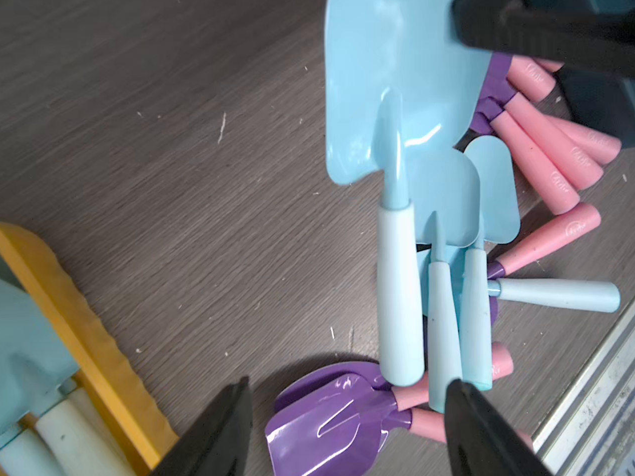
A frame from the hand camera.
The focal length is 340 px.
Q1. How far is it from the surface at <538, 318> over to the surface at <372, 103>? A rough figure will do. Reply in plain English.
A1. The estimated distance from the surface at <372, 103> to the surface at <538, 318> is 30 cm.

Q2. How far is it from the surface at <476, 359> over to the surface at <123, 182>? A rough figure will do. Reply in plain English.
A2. The estimated distance from the surface at <123, 182> to the surface at <476, 359> is 28 cm.

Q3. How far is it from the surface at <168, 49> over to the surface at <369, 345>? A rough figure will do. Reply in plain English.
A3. The estimated distance from the surface at <369, 345> to the surface at <168, 49> is 27 cm.

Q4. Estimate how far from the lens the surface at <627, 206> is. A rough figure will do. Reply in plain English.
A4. The surface at <627, 206> appears at a camera distance of 34 cm.

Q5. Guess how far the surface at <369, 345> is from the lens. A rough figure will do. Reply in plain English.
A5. The depth at the surface at <369, 345> is 28 cm.

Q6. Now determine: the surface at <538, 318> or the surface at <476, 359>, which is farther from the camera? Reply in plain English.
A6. As for the surface at <538, 318> and the surface at <476, 359>, the farther away is the surface at <538, 318>.

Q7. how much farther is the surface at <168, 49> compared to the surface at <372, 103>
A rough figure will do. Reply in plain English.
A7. Taking the surface at <372, 103> as the reference, the surface at <168, 49> is farther away by 13 cm.

